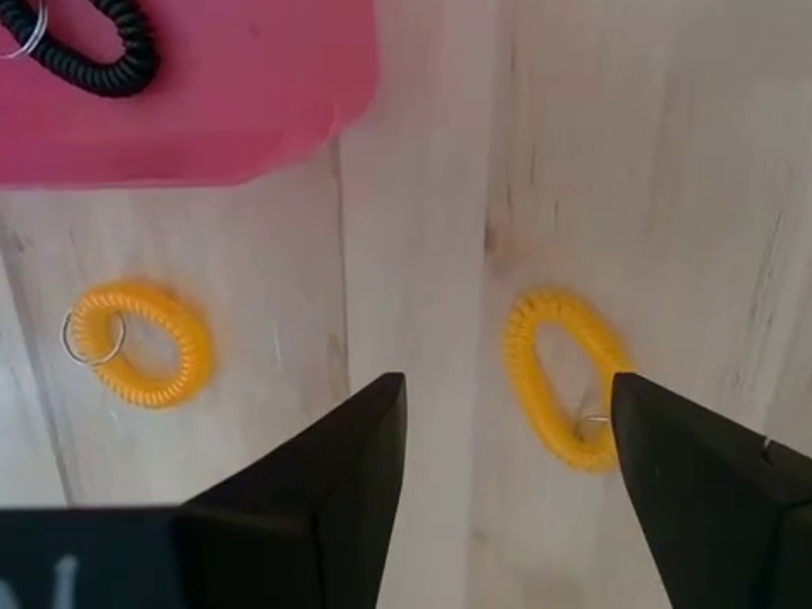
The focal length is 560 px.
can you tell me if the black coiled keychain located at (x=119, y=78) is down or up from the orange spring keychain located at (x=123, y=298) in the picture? Up.
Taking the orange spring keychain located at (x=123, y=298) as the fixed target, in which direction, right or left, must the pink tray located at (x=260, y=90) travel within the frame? Left.
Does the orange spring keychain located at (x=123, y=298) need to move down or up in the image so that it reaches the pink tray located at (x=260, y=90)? Up.
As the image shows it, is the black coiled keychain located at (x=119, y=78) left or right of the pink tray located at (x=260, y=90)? Left.
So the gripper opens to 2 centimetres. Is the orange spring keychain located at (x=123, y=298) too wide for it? Yes.
